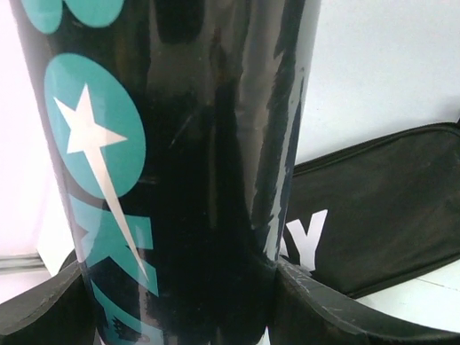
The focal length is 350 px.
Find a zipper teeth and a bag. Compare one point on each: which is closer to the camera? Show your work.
Zipper teeth: pixel (334, 157), depth: about 29.8 cm
Bag: pixel (382, 204), depth: about 26.6 cm
Depths: 26.6 < 29.8
Answer: bag
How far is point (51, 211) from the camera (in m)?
0.75
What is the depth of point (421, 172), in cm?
24.6
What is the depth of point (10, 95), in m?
0.62
